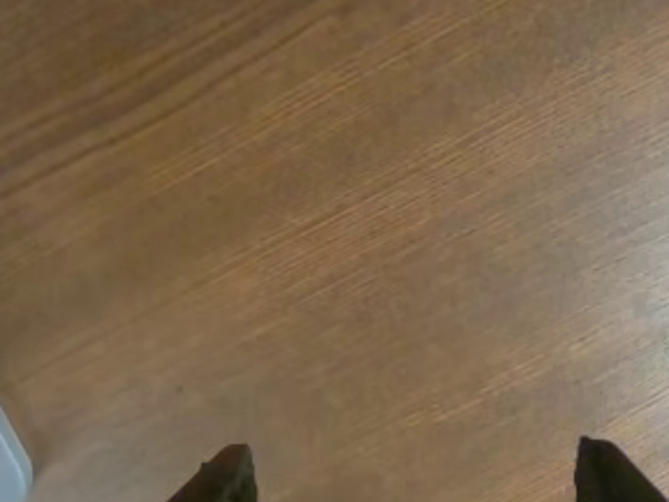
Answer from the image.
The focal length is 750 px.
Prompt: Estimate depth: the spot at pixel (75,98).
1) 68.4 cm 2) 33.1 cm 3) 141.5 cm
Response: 2

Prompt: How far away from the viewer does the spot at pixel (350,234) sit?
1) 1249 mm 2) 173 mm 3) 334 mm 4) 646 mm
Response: 3

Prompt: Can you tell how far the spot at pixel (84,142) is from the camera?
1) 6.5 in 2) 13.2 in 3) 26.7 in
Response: 2

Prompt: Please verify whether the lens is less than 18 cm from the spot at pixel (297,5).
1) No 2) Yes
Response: 1

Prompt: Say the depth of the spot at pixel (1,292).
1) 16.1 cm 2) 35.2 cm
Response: 2

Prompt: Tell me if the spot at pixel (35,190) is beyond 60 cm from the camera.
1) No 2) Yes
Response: 1

